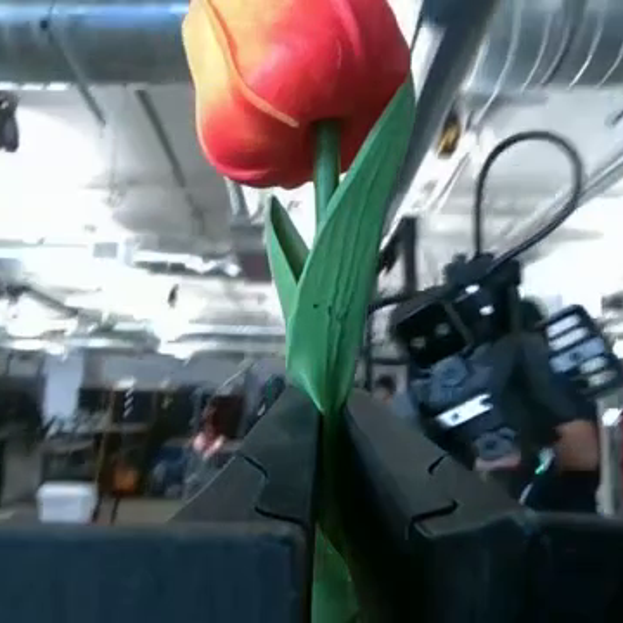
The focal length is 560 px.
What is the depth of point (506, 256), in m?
0.447
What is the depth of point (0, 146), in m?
3.558
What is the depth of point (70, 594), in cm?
3.6
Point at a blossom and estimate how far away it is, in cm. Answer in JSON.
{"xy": [289, 78], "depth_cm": 9.8}
